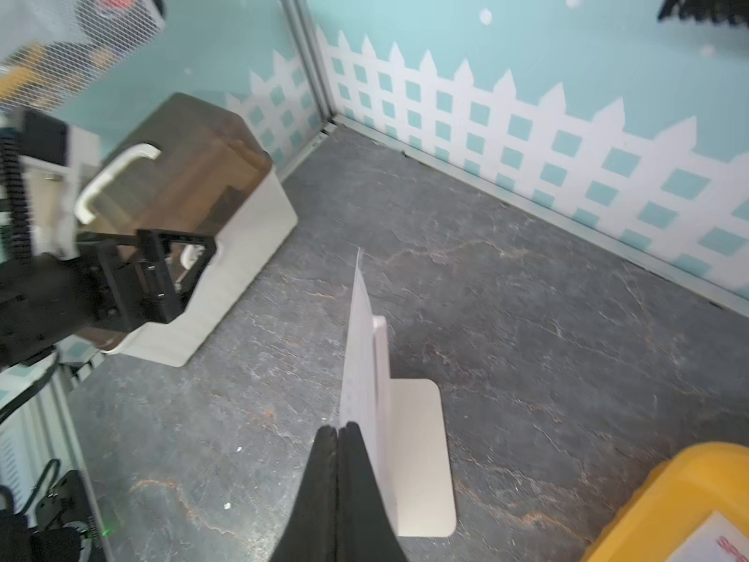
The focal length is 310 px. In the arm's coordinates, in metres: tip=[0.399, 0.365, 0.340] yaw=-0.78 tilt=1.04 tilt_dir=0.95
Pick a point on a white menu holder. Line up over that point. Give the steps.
White menu holder: pixel (421, 469)
Spot straight below the gripper: (407, 475)
Offset right in the picture ~ 0.015 m
Offset up in the picture ~ 0.006 m
Picture right, in the arm's axes = (cos(yaw), sin(yaw)) = (cos(-0.78), sin(-0.78)) = (0.711, -0.703)
Picture up, in the arm's axes = (-sin(yaw), cos(yaw)) = (0.703, 0.711)
Move = offset right * picture right + offset up * picture up = 0.015 * (0.711, -0.703) + 0.006 * (0.703, 0.711) = (0.015, -0.006) m
New position = tip + move = (0.399, 0.365) + (0.015, -0.006) = (0.414, 0.359) m
Distance to move = sqrt(0.015**2 + (-0.006)**2) = 0.016 m
Already lined up (within 0.02 m)? 0.016 < 0.02, so yes
